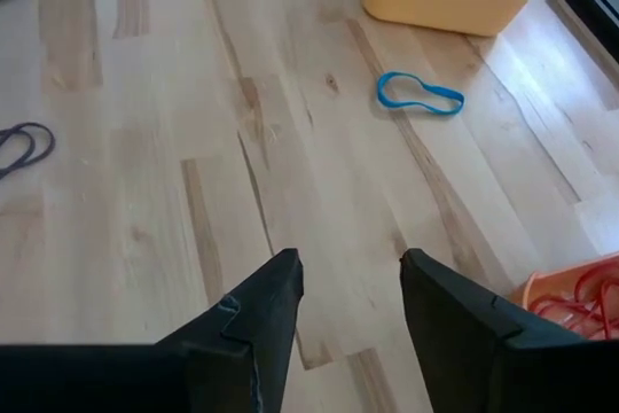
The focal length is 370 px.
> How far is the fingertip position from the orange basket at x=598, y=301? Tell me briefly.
The orange basket at x=598, y=301 is 0.203 m away.
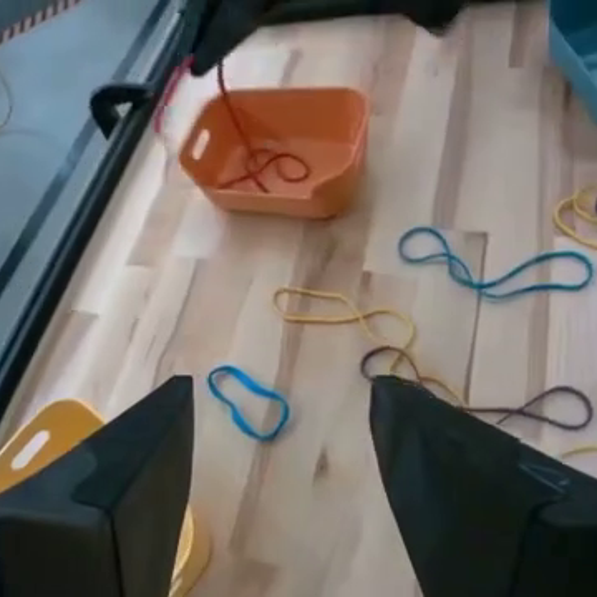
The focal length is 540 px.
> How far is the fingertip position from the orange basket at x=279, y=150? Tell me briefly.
The orange basket at x=279, y=150 is 0.435 m away.
